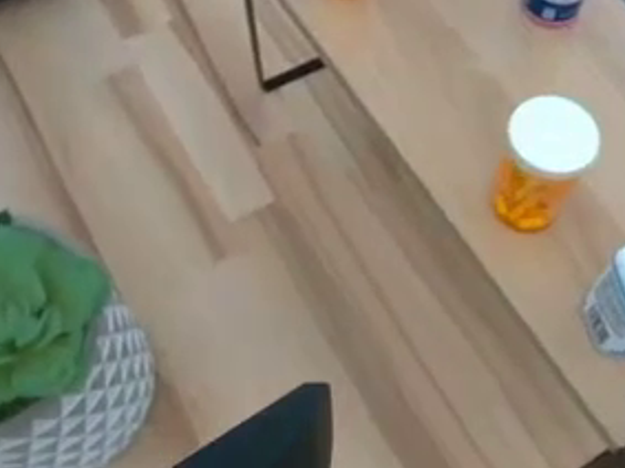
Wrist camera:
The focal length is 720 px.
(1) How far from the camera would you say the surface at (471, 56) is?
Solution: Around 446 millimeters.
(2) What distance separates the surface at (420, 230) from the camera?
Solution: Around 556 millimeters.
(3) Which lies at the greater depth: the surface at (542, 299) or the surface at (140, 98)?
Solution: The surface at (140, 98).
(4) whats closer to the camera the surface at (517, 466) or the surface at (290, 261)
Solution: The surface at (517, 466).
